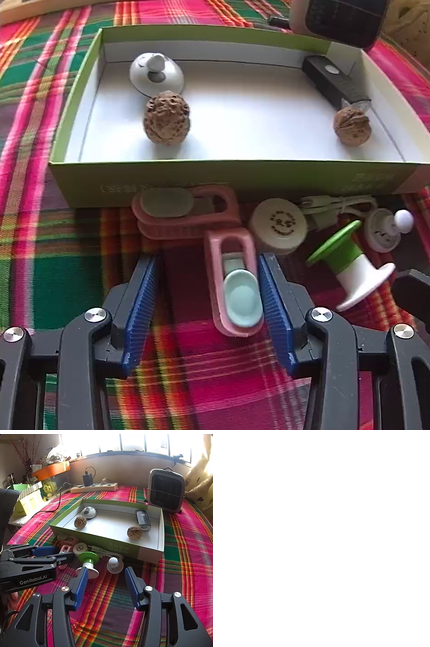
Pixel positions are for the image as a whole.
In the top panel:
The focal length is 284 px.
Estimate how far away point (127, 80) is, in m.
0.20
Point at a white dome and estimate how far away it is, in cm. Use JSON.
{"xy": [156, 72], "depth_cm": 17.8}
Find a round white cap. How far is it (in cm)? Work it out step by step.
Location: (278, 225)
Endpoints: (264, 200), (293, 251)
Size in pixels = sqrt((293 - 264)**2 + (251 - 200)**2) = 59 px
Real size ~ 2.7 cm
Distance = focal length * real size / size in pixels = 284 * 2.7 / 59 = 13.0 cm
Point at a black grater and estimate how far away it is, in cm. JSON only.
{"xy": [335, 84], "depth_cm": 19.6}
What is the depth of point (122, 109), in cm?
18.0
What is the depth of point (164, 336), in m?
0.11
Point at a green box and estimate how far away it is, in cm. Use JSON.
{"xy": [229, 174], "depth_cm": 12.4}
